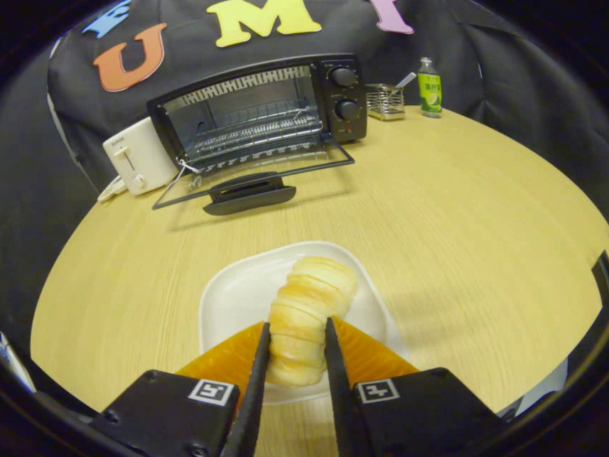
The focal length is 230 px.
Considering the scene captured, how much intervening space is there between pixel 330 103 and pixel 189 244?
295mm

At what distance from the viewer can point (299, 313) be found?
13.2cm

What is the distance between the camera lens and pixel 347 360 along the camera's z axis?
0.089m

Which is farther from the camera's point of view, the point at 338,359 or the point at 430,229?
the point at 430,229

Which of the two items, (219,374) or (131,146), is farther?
(131,146)

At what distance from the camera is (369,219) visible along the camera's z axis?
22.7 centimetres

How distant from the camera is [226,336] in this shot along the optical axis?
153 millimetres

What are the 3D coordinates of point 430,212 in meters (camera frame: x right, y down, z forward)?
(0.132, -0.020, 0.217)

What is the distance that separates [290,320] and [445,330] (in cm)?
10.9

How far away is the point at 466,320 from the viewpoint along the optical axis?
0.125 m

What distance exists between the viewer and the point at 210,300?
0.180 m

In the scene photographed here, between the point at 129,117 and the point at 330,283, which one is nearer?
the point at 330,283

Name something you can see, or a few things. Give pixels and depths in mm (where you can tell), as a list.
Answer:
- black toaster oven (264, 111): 476 mm
- white square plate (236, 294): 184 mm
- small wire basket (385, 101)
- light wooden table (478, 229): 185 mm
- white pop-up toaster (141, 154): 323 mm

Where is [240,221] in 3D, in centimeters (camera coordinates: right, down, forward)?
(-7.4, -1.0, 26.4)

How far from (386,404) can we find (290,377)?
72 millimetres

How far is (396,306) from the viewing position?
0.150 meters

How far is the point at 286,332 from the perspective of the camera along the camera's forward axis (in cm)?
12.4

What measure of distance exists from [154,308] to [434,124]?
63.7cm
